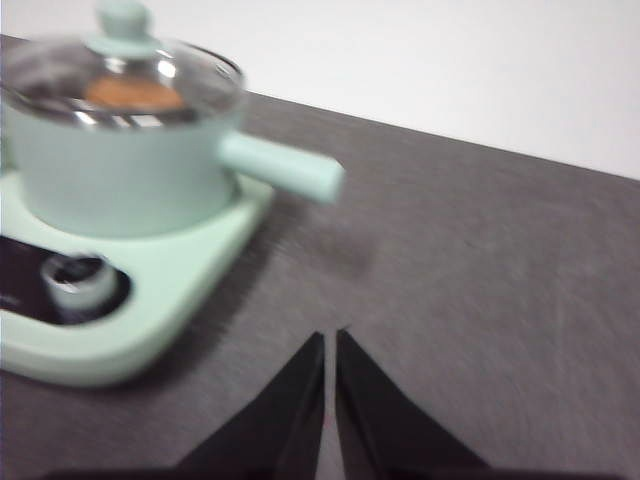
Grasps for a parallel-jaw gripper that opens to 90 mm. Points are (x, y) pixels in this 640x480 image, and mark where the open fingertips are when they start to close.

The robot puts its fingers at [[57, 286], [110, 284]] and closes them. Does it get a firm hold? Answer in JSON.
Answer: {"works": false, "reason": "too_narrow"}

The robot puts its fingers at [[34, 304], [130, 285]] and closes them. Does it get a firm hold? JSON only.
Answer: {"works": true}

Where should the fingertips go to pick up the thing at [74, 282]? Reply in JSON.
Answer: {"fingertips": [[26, 302], [136, 280]]}

